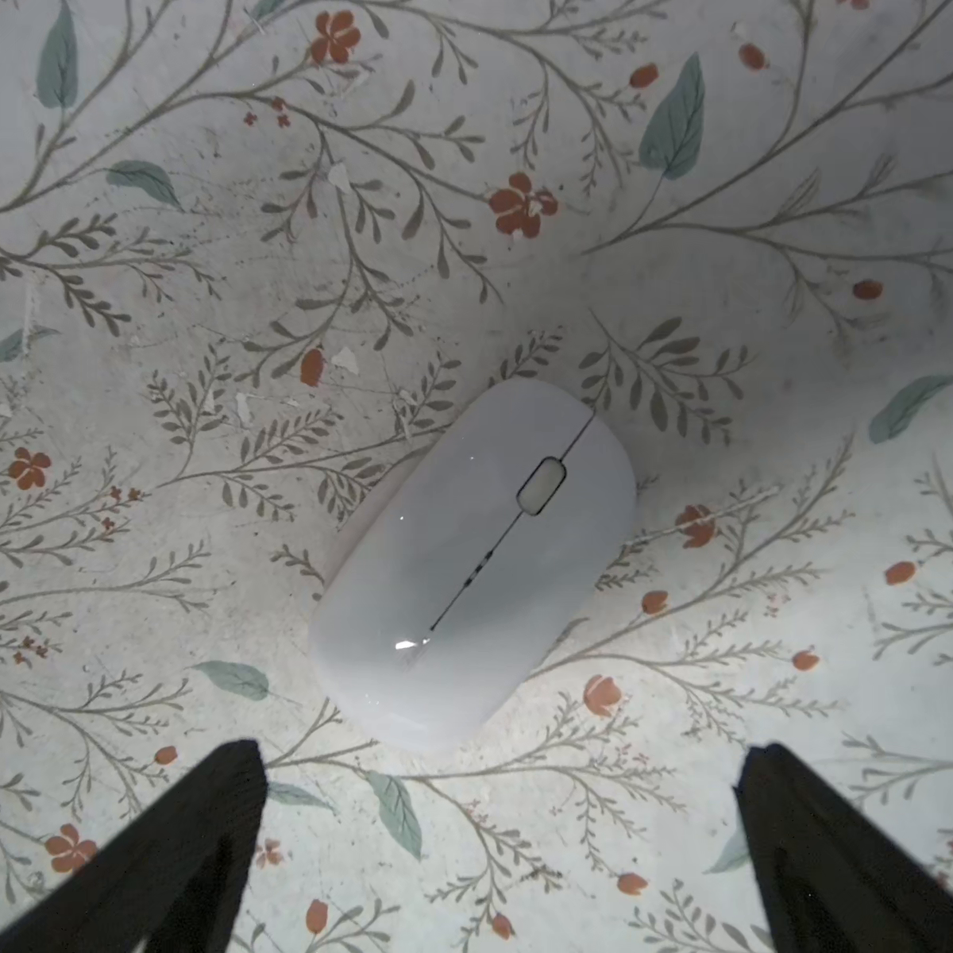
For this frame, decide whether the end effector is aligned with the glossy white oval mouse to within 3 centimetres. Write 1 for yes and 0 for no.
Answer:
1
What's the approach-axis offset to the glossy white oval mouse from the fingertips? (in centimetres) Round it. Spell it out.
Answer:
five centimetres
